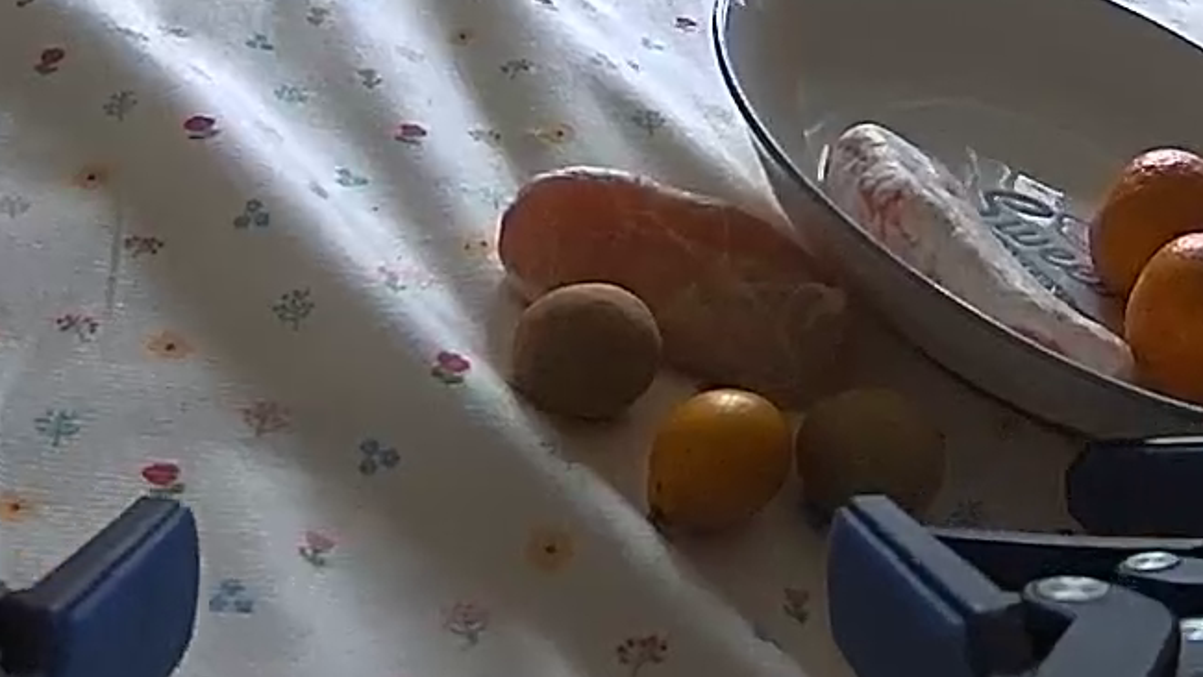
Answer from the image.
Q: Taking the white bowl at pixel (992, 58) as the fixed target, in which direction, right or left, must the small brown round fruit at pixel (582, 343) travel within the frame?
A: right
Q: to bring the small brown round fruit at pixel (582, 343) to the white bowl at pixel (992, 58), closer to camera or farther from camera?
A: farther
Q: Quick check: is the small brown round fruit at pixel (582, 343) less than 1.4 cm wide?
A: no
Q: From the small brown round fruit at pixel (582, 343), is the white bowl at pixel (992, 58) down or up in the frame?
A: up
